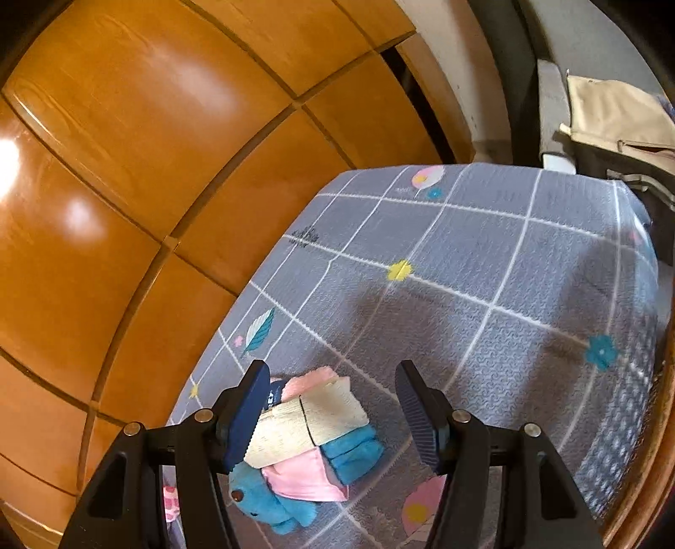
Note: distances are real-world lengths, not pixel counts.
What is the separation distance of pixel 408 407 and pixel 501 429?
38 mm

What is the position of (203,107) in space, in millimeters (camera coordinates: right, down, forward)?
(-230, -334, 334)

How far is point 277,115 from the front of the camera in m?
0.425

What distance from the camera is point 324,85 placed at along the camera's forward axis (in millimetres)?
456

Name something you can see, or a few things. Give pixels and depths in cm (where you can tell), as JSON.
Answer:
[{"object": "beige bag", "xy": [612, 114]}, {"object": "blue plush", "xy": [270, 503], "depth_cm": 15.5}]

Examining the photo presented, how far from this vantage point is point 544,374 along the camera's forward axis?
13.0 cm

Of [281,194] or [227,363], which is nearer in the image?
[227,363]

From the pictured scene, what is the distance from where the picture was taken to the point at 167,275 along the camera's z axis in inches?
15.27

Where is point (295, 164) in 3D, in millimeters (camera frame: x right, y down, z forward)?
(-75, -266, 482)

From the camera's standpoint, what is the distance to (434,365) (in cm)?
19.0

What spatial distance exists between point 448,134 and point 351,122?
0.450 meters

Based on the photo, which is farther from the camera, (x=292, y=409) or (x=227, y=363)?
(x=227, y=363)

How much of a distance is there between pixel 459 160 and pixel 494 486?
1.045 metres

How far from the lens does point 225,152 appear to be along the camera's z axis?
15.37 inches

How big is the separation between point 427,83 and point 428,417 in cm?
93.6

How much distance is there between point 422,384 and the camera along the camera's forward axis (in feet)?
0.302

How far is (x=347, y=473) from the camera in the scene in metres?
0.165
